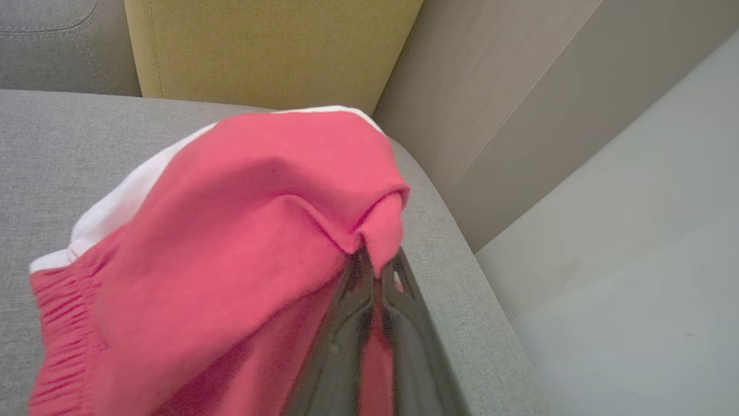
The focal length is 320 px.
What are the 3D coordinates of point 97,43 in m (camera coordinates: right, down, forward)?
(-0.313, -0.189, 0.364)

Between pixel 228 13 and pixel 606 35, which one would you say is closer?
pixel 606 35

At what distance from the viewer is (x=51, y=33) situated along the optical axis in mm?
332

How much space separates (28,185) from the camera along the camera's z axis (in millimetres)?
183

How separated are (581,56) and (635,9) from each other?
0.05 m

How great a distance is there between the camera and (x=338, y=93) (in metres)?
0.42

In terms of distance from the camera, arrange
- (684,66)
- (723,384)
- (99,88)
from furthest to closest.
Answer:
(99,88) > (684,66) > (723,384)

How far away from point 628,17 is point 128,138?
0.41m

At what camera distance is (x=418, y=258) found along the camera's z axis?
27.3 centimetres

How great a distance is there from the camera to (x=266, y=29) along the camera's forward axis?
0.33 meters

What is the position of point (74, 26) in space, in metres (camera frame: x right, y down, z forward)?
(-0.328, -0.202, 0.349)

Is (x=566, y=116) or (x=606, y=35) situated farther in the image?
(x=566, y=116)

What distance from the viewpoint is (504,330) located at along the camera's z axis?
0.26 m

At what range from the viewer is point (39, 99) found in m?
0.23

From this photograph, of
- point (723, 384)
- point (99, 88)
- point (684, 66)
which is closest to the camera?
point (723, 384)

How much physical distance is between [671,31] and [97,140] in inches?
19.08

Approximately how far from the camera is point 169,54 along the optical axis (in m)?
0.33

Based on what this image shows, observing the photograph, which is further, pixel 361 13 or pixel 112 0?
pixel 112 0

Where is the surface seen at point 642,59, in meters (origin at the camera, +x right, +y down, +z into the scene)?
(0.261, -0.143, 0.296)

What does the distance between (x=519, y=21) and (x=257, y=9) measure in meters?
0.25

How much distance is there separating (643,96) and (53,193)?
52.1 cm

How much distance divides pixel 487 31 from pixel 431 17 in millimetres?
92

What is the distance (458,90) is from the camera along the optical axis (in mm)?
383
